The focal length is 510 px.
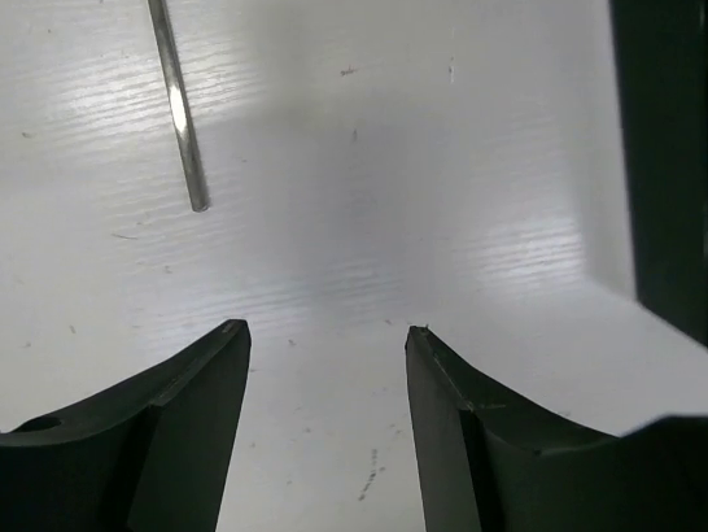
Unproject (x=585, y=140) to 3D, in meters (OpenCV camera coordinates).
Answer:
(0.112, -0.061, 0.249)

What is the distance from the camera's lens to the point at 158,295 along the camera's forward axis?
0.246m

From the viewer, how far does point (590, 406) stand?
31.0 cm

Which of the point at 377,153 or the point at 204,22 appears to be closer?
the point at 204,22

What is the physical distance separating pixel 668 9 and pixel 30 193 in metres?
0.272

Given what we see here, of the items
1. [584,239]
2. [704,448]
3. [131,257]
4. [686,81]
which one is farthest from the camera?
[584,239]

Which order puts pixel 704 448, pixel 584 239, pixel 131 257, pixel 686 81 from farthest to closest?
1. pixel 584 239
2. pixel 131 257
3. pixel 686 81
4. pixel 704 448

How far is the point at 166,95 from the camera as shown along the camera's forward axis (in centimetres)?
21.5

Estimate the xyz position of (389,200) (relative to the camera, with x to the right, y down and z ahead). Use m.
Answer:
(0.017, -0.031, 0.246)

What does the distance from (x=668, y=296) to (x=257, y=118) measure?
0.217 meters

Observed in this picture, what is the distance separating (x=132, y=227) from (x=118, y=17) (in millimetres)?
87

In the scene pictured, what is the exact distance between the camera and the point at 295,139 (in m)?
0.230

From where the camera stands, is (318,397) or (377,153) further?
(318,397)

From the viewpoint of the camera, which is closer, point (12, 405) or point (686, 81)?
point (686, 81)

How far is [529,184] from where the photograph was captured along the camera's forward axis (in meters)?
0.253

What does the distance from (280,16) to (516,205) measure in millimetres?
141

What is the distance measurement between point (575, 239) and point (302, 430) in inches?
7.13

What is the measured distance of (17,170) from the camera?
0.217 m

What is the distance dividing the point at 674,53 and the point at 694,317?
4.72 inches

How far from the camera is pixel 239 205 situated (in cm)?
23.7

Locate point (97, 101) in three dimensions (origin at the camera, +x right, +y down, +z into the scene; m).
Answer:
(-0.108, -0.069, 0.212)

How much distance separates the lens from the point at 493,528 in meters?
0.064

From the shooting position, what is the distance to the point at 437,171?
0.244 meters
